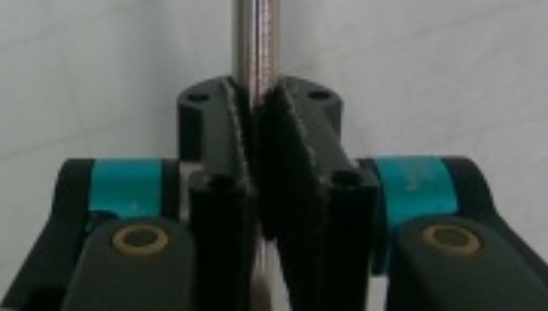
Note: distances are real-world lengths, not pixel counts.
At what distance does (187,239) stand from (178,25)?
5.7 centimetres

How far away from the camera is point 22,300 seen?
0.069 metres

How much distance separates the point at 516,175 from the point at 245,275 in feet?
0.207

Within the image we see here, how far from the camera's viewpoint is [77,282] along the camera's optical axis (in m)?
0.063

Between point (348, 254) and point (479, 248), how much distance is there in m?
0.014

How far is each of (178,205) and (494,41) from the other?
6.7 cm

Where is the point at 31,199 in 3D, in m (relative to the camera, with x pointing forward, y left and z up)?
(0.119, 0.045, -0.008)

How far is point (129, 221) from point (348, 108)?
5.6cm

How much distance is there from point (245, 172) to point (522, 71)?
6.3 centimetres

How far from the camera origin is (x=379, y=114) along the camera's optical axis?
11.9 centimetres

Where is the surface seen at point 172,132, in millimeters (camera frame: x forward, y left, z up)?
(117, 19, 4)

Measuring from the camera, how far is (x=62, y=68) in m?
0.117

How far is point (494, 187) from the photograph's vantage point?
0.121 m

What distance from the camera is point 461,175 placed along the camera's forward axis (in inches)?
3.34

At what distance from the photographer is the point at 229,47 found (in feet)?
0.361

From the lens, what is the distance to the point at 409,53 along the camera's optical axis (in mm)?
118

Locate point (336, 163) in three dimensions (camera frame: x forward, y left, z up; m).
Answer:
(0.079, -0.007, -0.001)

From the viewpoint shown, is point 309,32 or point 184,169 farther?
point 309,32

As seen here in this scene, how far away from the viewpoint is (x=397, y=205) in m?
0.080

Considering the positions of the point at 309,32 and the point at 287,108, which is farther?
the point at 309,32
